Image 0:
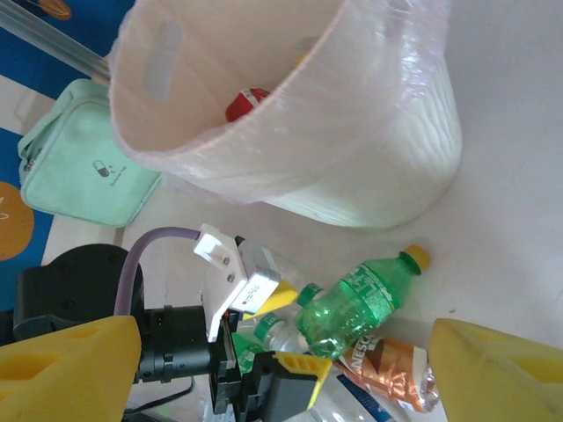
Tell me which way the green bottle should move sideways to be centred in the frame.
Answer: left
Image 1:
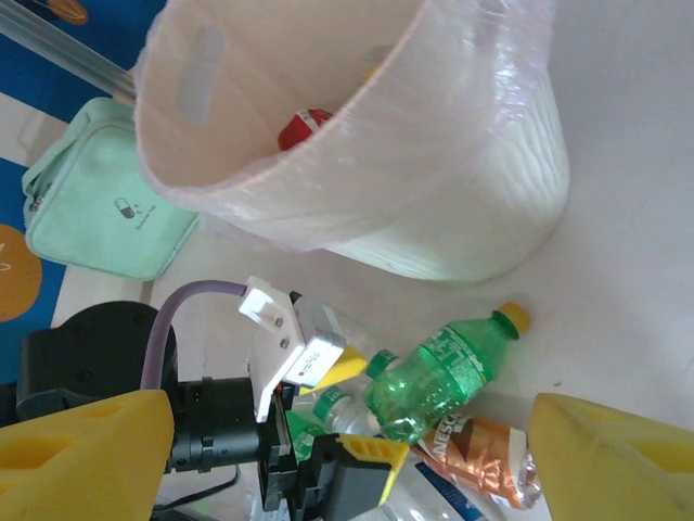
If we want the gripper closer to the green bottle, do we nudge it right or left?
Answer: right
